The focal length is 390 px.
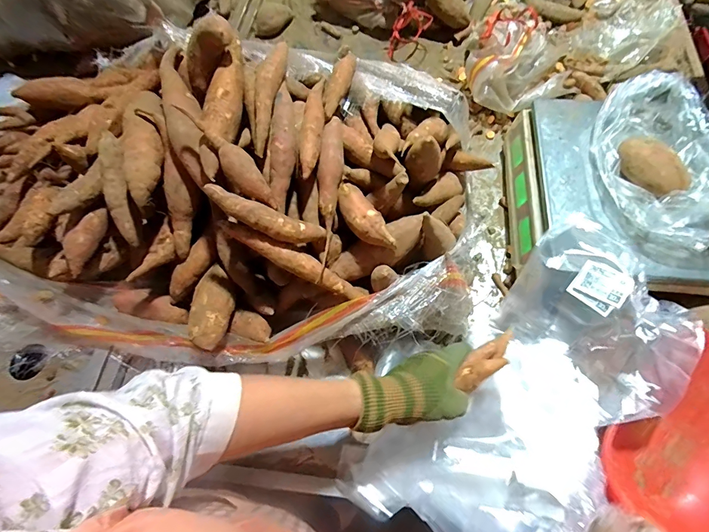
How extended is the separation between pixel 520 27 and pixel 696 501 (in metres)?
0.75

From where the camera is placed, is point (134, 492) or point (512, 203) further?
point (512, 203)

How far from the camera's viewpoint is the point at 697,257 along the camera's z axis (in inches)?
19.44

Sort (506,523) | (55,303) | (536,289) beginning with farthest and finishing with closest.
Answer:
(55,303), (536,289), (506,523)

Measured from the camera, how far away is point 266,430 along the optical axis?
364mm

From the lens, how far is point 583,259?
0.49 meters

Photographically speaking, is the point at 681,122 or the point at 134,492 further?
the point at 681,122

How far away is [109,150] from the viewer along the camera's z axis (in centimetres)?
50.7

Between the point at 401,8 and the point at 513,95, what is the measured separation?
29.9cm

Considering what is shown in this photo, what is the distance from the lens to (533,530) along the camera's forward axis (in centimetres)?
40.5

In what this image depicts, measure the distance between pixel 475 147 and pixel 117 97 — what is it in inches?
23.37

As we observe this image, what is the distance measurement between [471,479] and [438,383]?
0.13 metres

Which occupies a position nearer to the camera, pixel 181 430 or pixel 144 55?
pixel 181 430

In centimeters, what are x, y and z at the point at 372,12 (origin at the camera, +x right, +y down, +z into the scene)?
(4.0, -53.6, 82.1)

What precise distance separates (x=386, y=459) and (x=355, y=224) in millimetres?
290

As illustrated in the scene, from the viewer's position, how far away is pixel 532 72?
72.0cm

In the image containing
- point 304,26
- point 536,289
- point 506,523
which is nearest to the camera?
point 506,523

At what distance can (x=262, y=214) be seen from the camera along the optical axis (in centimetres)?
43.7

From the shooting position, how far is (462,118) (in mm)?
580

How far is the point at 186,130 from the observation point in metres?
0.48

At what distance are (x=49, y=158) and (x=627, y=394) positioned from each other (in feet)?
2.81

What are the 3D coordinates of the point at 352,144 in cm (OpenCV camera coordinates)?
(-0.1, -15.6, 49.7)

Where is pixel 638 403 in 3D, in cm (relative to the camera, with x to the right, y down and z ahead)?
(33.4, 16.1, 43.7)
